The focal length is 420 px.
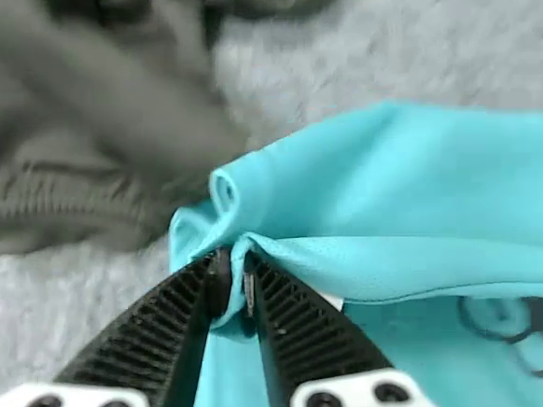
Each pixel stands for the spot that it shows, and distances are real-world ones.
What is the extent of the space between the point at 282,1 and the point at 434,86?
0.251 ft

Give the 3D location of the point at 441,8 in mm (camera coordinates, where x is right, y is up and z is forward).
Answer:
(76, 87, 193)

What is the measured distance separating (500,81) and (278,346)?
6.36 inches

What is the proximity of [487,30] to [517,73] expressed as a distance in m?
0.023

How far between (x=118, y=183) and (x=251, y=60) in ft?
0.256

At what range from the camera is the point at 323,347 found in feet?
0.291

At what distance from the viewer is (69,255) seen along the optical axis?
0.168 m

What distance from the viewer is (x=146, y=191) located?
16.5cm

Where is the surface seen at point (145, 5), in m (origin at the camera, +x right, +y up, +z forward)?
(-0.056, 0.088, 0.185)

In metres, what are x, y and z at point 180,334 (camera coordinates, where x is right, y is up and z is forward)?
(-0.020, -0.029, 0.093)

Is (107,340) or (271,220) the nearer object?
(107,340)

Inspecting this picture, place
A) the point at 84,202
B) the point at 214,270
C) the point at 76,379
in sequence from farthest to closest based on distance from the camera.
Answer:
the point at 84,202
the point at 214,270
the point at 76,379

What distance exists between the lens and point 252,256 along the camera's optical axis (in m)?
0.129

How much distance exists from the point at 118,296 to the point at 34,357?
0.039 meters

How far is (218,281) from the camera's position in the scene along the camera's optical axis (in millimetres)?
120

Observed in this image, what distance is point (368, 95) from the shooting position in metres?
0.185

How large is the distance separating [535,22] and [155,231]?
190 millimetres

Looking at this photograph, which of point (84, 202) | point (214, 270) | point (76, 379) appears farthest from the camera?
point (84, 202)

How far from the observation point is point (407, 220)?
149mm

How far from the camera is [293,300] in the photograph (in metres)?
0.104

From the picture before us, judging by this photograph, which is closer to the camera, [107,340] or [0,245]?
[107,340]

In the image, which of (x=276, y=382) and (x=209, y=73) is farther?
(x=209, y=73)

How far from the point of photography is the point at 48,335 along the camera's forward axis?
0.538ft
